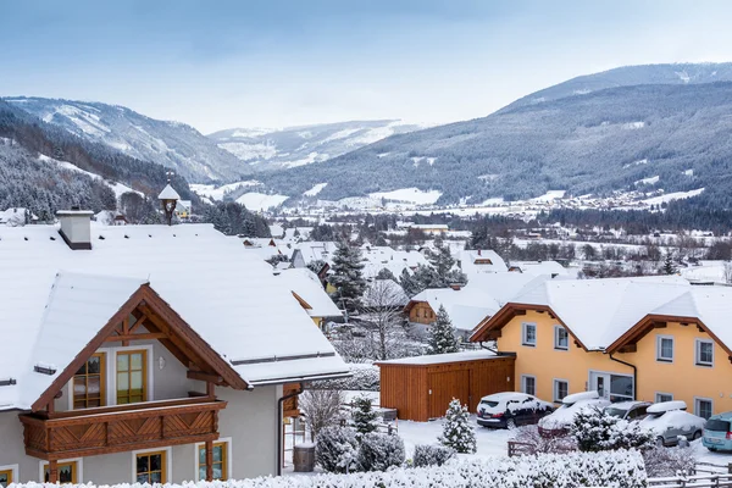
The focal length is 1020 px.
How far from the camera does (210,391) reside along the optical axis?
20812 millimetres

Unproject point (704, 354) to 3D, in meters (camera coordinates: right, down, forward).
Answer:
(12.22, 3.98, 36.88)

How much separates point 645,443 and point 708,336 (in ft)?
43.6

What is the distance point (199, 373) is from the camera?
68.5ft

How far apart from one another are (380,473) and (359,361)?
153ft

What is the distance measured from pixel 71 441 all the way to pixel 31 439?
85cm

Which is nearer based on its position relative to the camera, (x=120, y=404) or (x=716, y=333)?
(x=120, y=404)

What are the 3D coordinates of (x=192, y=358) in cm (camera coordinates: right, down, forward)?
(-350, 230, 2056)

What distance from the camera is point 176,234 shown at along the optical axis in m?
25.1

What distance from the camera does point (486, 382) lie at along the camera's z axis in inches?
1688

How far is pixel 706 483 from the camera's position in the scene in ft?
77.8

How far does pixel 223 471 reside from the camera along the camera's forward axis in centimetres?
2198

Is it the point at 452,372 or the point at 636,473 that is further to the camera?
the point at 452,372

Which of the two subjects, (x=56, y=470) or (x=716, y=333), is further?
(x=716, y=333)

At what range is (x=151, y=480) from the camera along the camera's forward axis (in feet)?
68.1

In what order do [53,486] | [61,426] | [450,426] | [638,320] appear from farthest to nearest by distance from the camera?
[638,320] → [450,426] → [61,426] → [53,486]

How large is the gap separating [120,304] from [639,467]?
35.9ft

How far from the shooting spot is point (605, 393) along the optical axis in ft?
132

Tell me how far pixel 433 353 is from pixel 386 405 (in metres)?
15.6

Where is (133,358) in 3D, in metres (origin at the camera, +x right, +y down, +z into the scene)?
(-4.72, 2.32, 20.77)

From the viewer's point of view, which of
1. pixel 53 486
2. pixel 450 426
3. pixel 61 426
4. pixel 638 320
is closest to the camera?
pixel 53 486

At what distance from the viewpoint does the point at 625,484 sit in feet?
67.4

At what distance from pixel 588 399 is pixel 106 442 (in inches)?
918
